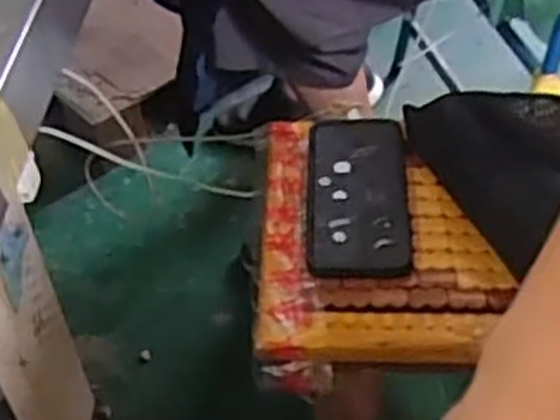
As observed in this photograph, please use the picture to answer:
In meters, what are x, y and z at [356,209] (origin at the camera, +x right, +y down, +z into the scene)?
(0.059, -0.001, 0.716)

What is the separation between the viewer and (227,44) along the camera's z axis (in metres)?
1.008

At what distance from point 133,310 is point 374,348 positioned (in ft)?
2.159

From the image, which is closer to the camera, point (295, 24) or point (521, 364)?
point (521, 364)

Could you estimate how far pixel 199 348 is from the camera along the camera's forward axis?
1.210 meters

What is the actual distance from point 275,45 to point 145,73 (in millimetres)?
644

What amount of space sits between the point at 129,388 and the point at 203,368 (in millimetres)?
102

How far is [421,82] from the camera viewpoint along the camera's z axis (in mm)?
1422

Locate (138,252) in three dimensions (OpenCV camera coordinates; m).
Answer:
(-0.210, 0.064, 1.318)

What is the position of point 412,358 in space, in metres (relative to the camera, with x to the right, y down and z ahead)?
(0.093, 0.105, 0.657)

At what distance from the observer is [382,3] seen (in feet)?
3.294

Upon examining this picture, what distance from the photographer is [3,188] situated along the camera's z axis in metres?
0.472

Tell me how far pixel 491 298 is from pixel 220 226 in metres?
0.709

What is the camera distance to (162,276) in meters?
1.293

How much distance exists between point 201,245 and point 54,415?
41.2 cm

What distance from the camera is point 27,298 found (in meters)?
0.857

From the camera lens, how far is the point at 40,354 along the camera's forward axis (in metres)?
0.893

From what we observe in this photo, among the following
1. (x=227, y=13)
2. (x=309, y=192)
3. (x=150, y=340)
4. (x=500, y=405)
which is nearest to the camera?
(x=500, y=405)

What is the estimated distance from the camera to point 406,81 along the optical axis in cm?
141.7

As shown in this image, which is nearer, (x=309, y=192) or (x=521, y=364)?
(x=521, y=364)

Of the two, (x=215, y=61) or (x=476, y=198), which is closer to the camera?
(x=476, y=198)

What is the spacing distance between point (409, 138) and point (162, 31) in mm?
854

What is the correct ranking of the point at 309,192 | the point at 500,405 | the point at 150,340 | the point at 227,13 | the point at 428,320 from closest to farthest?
the point at 500,405, the point at 428,320, the point at 309,192, the point at 227,13, the point at 150,340
